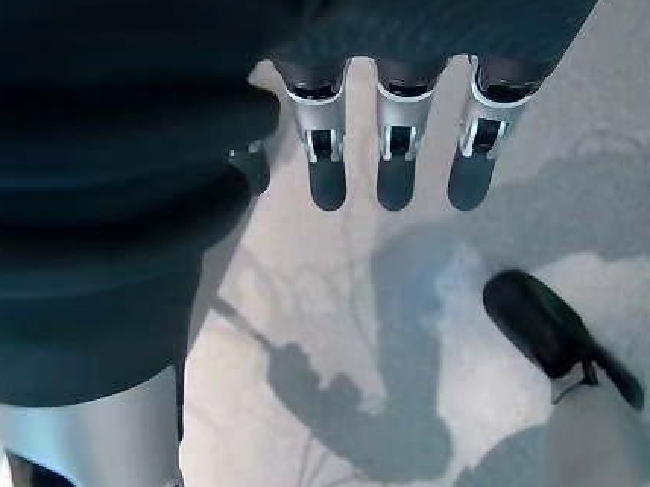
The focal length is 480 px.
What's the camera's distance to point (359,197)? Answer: Roughly 66.7 cm from the viewpoint.
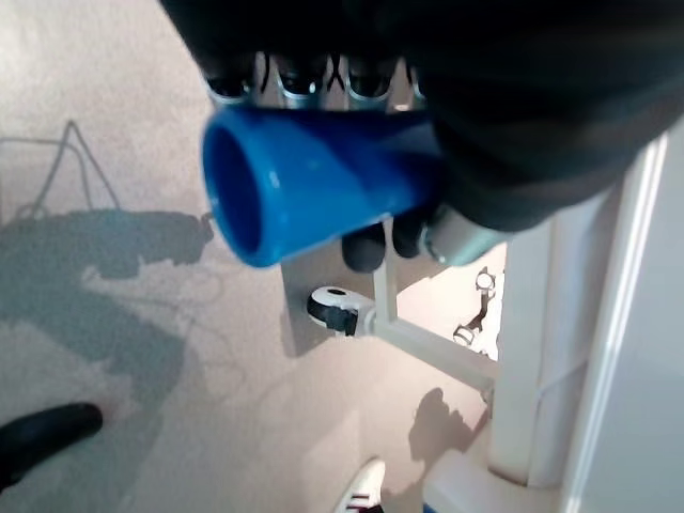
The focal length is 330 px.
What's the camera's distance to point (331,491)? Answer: Roughly 97.4 cm from the viewpoint.
